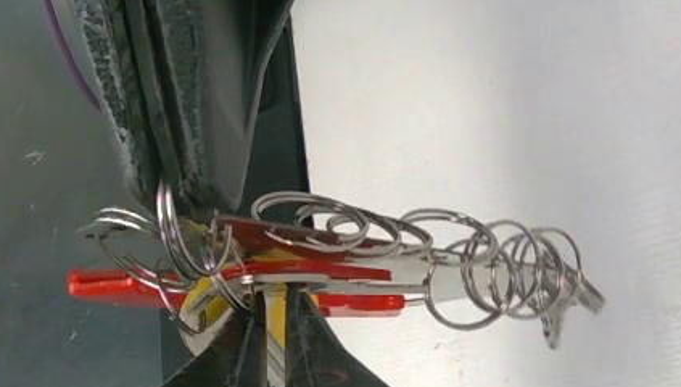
Question: Depth reading at the surface at column 680, row 58? Roughly is fine.
Answer: 39 centimeters.

Question: At what distance from the camera does the surface at column 422, row 337 appear? Roughly is fine.
Answer: 40 centimeters.

Question: For the surface at column 483, row 139 and the surface at column 216, row 347, which is farther from the camera?
Answer: The surface at column 483, row 139.

Question: Camera-to-surface at column 193, row 163 range? Roughly is fine.
Answer: 11 centimeters.

